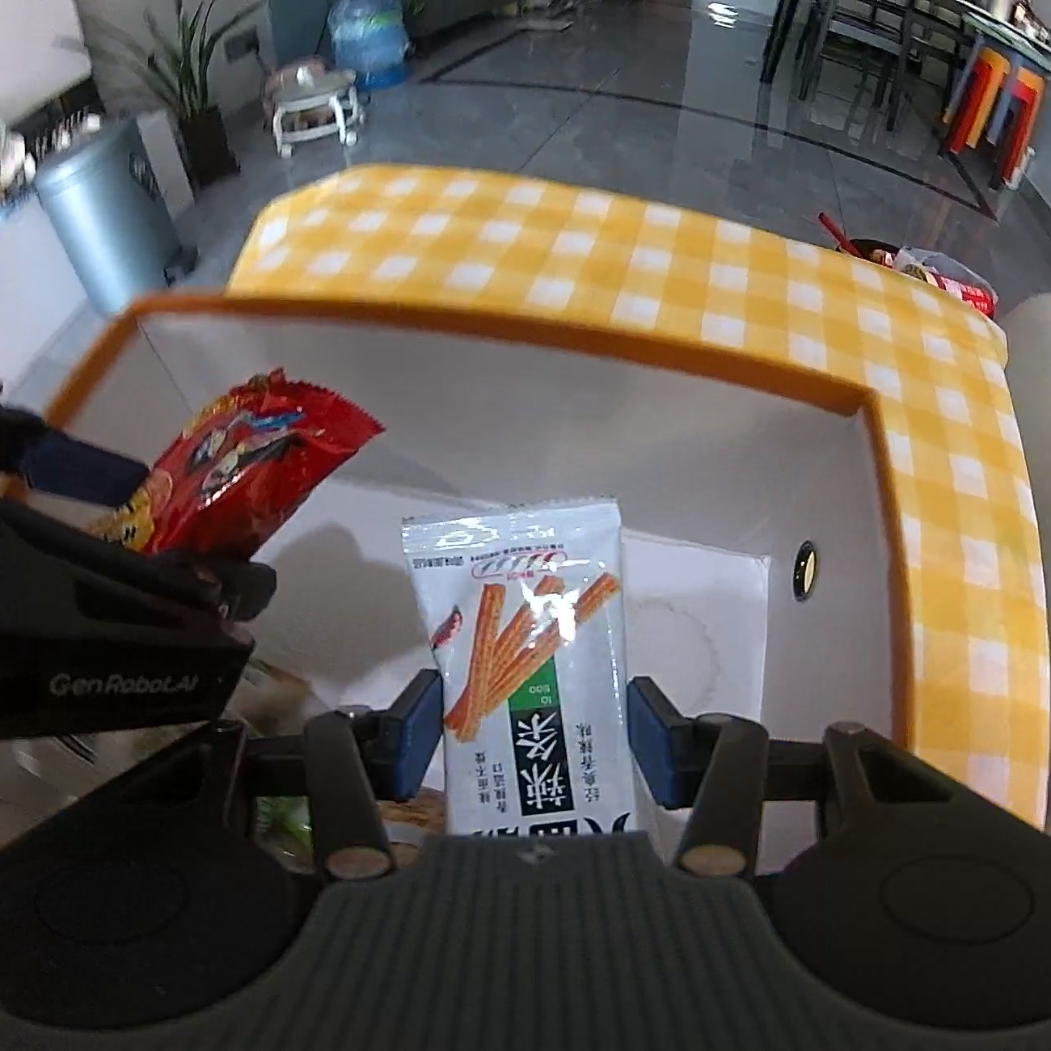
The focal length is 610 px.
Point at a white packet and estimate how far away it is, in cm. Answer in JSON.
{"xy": [530, 581], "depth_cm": 14.8}
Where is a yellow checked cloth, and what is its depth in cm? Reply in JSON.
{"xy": [490, 242], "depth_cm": 39.2}
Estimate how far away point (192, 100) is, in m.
1.09
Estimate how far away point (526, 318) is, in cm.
18.2
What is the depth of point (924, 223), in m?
1.29
